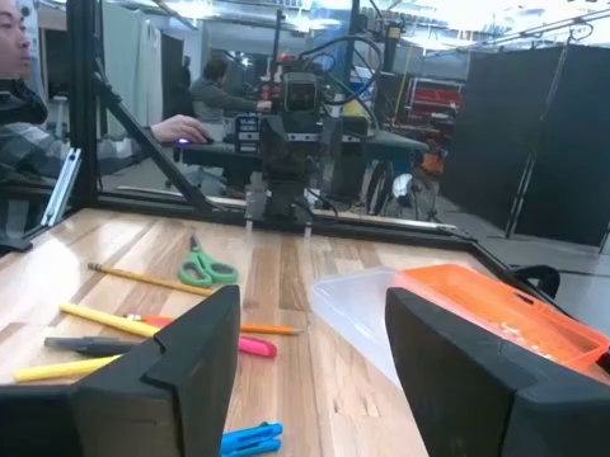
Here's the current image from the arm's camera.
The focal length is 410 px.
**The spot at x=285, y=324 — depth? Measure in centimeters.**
It's roughly 46.3 cm from the lens.

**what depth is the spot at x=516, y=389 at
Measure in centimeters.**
Maybe 6.1 cm.

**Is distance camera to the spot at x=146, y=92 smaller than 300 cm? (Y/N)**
N.

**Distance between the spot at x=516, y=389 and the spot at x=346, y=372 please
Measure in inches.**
roughly 14.0 in

